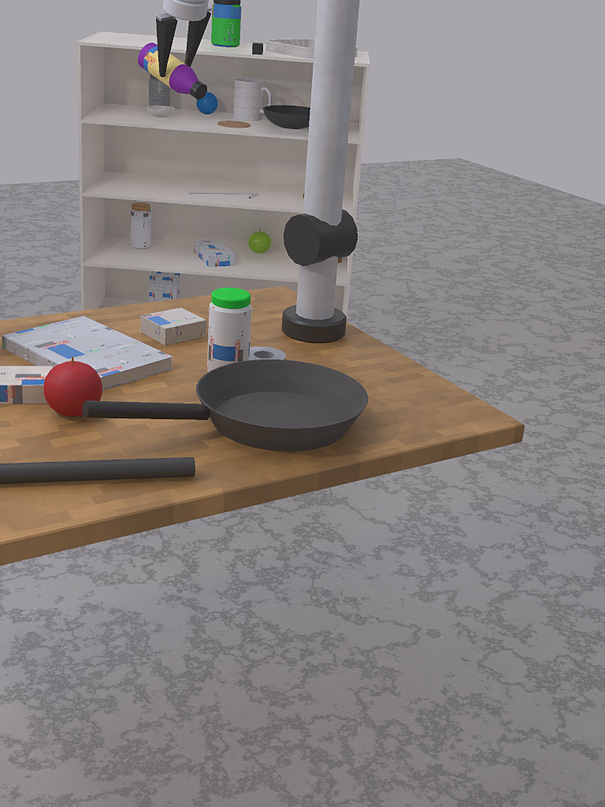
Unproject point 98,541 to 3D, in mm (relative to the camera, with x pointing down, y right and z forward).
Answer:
(159, -236, 1246)

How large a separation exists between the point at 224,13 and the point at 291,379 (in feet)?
6.144

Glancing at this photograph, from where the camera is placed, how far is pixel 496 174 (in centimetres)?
714.6

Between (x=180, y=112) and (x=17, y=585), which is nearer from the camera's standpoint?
(x=17, y=585)

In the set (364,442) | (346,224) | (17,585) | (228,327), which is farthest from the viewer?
(17,585)

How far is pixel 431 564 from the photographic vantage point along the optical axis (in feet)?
8.739

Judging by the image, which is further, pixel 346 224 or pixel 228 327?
pixel 346 224

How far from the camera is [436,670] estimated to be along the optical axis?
2.282 m

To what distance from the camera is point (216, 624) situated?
2.376 metres

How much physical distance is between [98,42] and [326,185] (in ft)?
5.269

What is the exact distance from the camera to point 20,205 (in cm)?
556.7

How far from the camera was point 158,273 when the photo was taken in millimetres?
3426

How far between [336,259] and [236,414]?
0.403 m

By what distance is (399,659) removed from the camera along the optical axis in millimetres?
2308

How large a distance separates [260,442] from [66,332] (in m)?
0.468

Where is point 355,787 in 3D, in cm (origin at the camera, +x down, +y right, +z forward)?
(69.6, 9.6, 195.4)

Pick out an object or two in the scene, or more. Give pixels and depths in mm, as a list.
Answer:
- book (90,348): 1662 mm
- pan (261,403): 1558 mm

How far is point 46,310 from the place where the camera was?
4.150 metres
